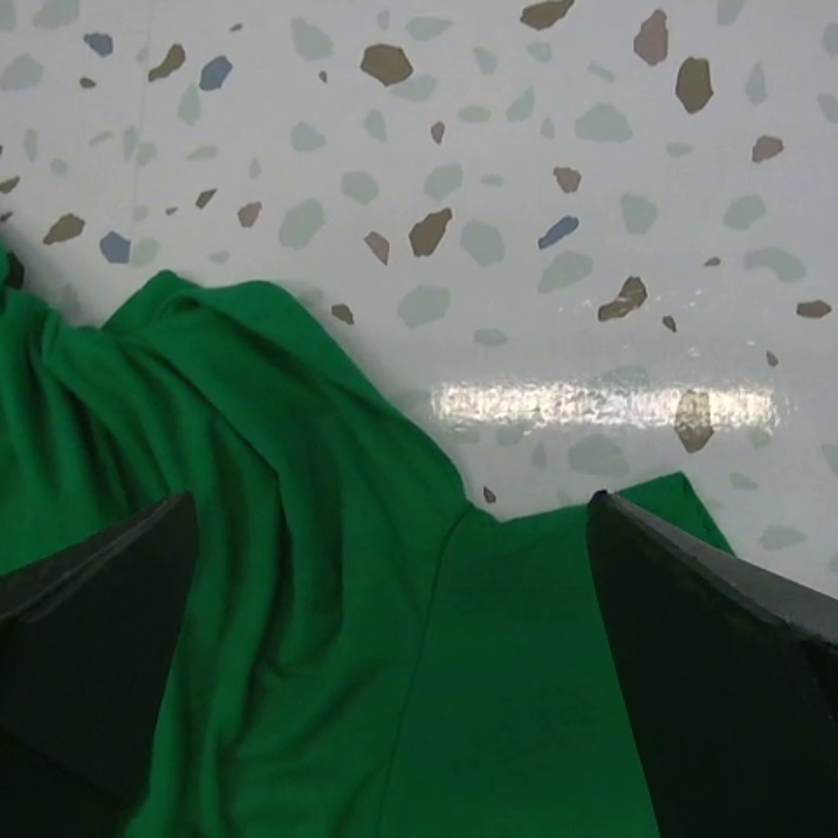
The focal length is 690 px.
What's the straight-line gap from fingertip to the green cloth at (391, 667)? 0.107 m
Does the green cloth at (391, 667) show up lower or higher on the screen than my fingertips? lower
